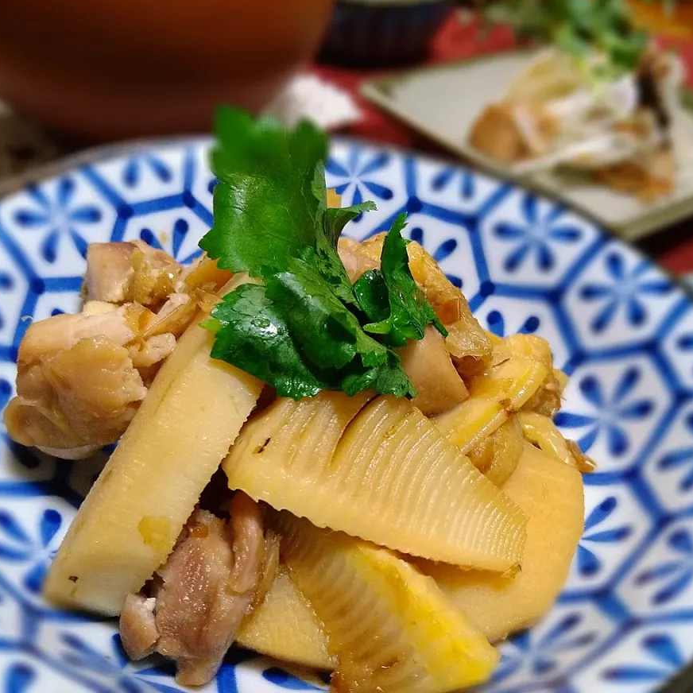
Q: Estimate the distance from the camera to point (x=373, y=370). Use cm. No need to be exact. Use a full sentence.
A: The camera is separated from point (x=373, y=370) by 24 centimetres.
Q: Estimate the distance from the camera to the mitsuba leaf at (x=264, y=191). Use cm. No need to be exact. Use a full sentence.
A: The camera is separated from the mitsuba leaf at (x=264, y=191) by 25 centimetres.
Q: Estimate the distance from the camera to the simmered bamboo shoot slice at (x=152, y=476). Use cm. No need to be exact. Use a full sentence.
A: The camera is separated from the simmered bamboo shoot slice at (x=152, y=476) by 23 centimetres.
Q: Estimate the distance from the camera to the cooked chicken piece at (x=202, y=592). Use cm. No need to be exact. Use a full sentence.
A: The camera is separated from the cooked chicken piece at (x=202, y=592) by 24 centimetres.
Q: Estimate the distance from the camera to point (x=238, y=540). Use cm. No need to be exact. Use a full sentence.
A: The camera is separated from point (x=238, y=540) by 24 centimetres.
